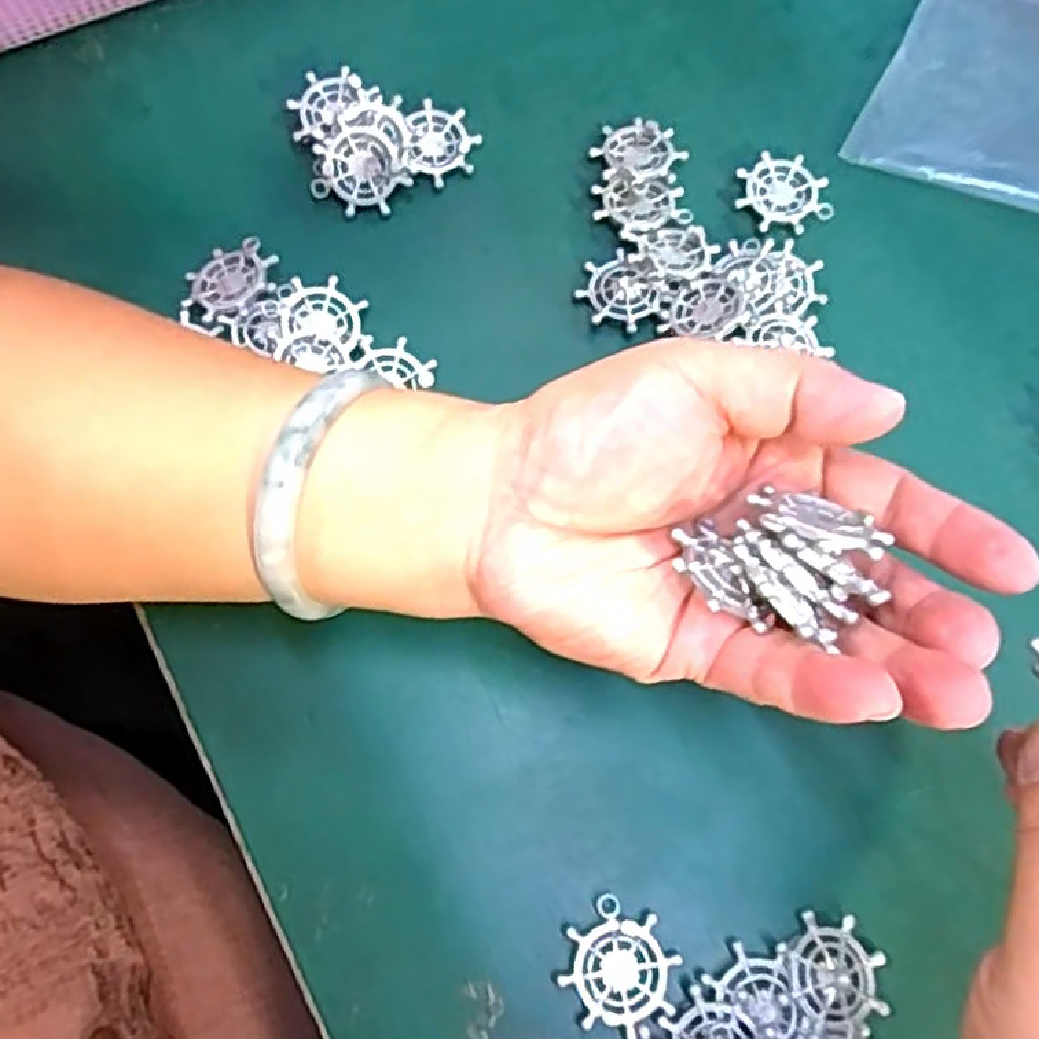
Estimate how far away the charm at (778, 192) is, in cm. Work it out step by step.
Edge pixels: (734, 205), (832, 205)
True span ≈ 3.5 cm
Apparent span = 832 - 734 = 98 px
Focal length ≈ 920 px
Depth = focal length · true span / apparent span = 920 · 3.5 / 98 = 32.9 cm
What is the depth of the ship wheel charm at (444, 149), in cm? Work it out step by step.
Edge pixels: (436, 108), (436, 189)
True span ≈ 2.9 cm
Apparent span = 189 - 108 = 81 px
Depth = focal length · true span / apparent span = 920 · 2.9 / 81 = 32.9 cm
